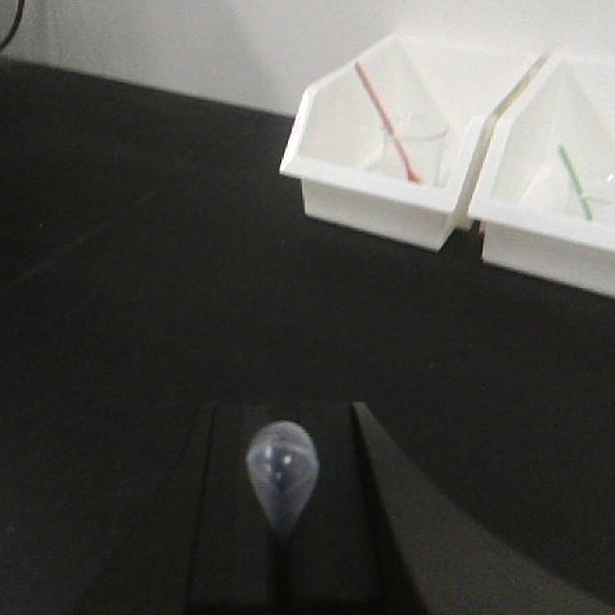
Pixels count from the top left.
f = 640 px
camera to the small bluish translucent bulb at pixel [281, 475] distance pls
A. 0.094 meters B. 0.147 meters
A. 0.094 meters
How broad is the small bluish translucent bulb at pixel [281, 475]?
0.011 meters
